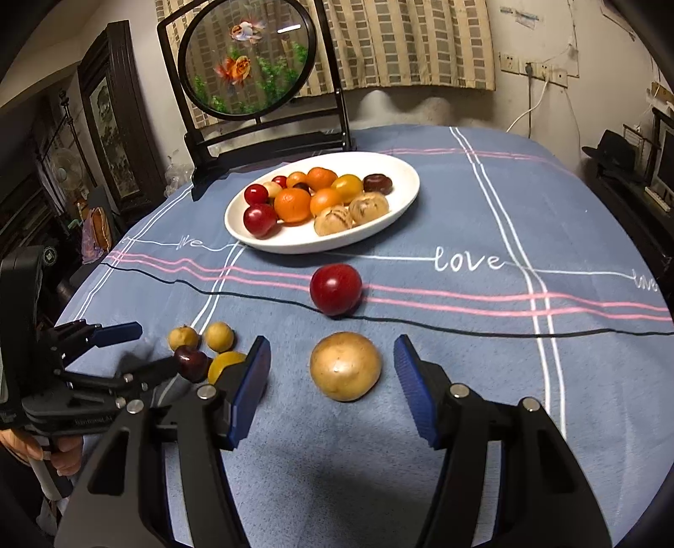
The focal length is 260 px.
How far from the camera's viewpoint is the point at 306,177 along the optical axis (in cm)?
34.1

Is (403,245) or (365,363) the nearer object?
(365,363)

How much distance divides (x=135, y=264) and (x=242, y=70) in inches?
16.08

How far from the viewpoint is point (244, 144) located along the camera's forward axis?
1.17 meters

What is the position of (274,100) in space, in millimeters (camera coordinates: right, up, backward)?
(-115, 337, -408)

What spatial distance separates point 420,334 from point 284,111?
1180 mm

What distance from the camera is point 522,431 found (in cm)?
5.0

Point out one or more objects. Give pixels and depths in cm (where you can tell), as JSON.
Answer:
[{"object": "tan fruit", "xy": [346, 366], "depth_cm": 14.7}, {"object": "red plum", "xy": [336, 289], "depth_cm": 19.1}, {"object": "round goldfish screen", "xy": [247, 59]}]

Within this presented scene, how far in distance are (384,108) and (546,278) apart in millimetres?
1011

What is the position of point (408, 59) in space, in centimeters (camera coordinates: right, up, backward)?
(27.4, 78.7, -66.9)

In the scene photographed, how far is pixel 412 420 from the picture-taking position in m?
0.14

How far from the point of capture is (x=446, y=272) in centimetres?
21.2

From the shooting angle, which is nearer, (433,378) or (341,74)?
(433,378)

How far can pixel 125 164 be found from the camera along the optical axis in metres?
1.14

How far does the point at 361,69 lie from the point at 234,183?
2.501 ft

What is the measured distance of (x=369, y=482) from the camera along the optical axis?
11.3 centimetres

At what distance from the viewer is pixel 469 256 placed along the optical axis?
212 millimetres

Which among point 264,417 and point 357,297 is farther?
point 357,297
